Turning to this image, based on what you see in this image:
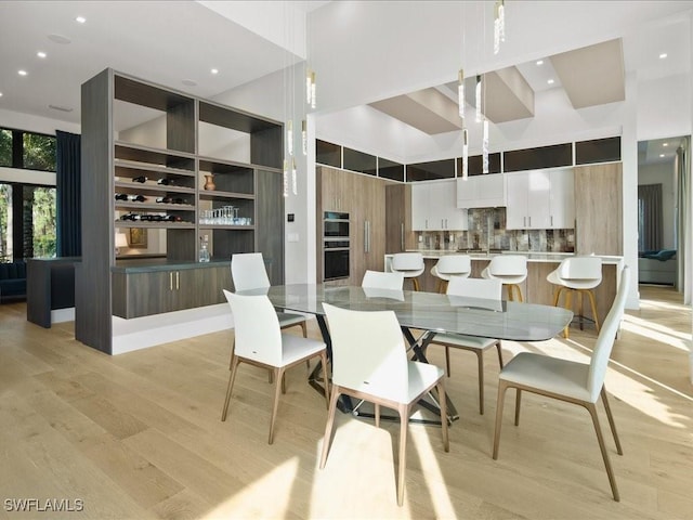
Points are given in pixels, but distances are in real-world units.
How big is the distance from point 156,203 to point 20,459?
2.64 m

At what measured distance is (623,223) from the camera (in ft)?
18.7

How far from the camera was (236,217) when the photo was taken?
5039mm

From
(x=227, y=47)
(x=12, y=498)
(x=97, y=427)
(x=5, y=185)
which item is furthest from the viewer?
(x=5, y=185)

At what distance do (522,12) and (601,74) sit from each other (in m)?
1.99

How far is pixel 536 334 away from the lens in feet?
5.73

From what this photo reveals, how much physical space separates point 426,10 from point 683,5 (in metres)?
2.23

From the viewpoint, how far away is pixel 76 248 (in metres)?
7.80

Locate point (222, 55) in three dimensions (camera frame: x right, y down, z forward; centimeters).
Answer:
(-166, -273, 513)

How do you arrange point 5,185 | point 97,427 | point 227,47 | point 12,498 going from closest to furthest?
point 12,498 < point 97,427 < point 227,47 < point 5,185

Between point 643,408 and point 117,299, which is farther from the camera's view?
point 117,299

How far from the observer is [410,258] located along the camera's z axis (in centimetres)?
557

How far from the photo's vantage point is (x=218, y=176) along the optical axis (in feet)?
17.7

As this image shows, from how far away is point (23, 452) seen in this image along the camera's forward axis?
2.05 meters

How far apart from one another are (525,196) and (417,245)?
7.49 feet

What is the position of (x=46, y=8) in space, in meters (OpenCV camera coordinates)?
(-3.15, -2.64, 4.02)

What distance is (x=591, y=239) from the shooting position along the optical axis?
596cm

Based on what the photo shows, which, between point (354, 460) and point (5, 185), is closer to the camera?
point (354, 460)

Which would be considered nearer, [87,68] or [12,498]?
[12,498]

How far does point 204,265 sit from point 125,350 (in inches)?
44.5

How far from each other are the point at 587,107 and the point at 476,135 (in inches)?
68.8

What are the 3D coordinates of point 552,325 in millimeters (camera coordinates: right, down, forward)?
(1024, 325, 1904)

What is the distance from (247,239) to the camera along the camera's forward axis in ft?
16.6
